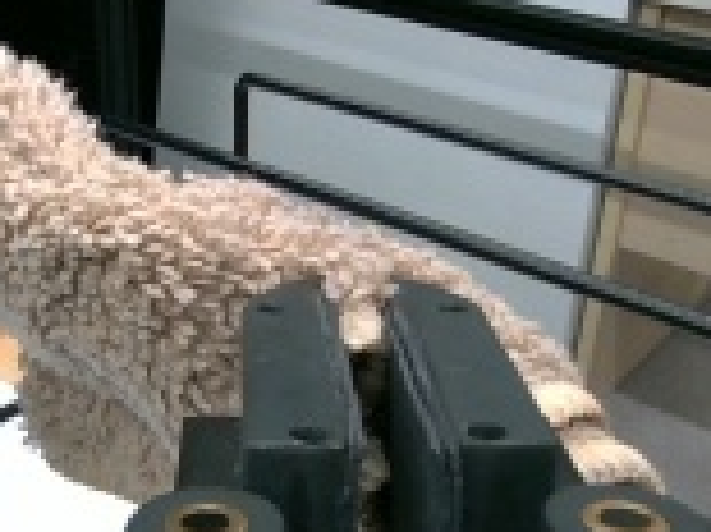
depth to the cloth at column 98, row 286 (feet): 0.4
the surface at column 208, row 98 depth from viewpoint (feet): 5.9
